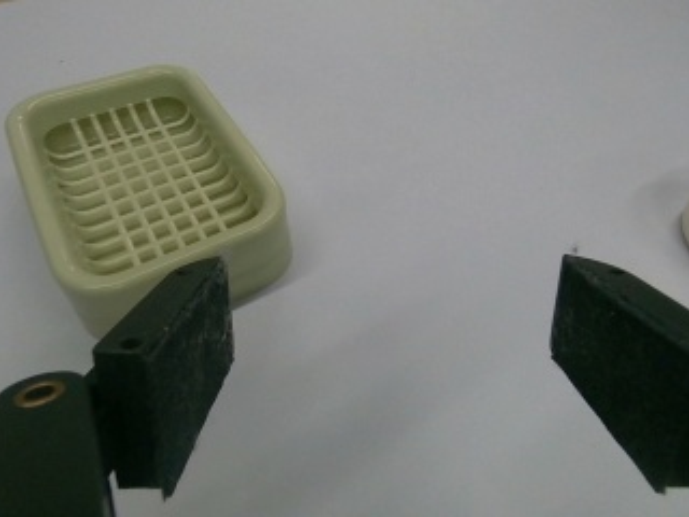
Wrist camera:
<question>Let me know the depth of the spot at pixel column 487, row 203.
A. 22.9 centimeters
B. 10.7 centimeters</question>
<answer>A. 22.9 centimeters</answer>
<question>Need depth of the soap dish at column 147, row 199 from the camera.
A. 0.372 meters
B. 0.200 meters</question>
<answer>B. 0.200 meters</answer>
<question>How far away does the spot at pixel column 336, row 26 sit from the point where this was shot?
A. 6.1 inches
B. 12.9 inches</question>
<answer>B. 12.9 inches</answer>
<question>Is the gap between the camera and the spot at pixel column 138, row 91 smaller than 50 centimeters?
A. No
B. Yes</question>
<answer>B. Yes</answer>
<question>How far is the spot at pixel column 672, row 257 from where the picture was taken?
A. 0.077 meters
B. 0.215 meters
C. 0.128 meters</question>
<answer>B. 0.215 meters</answer>
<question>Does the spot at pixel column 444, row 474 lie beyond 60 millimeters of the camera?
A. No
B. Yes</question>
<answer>B. Yes</answer>
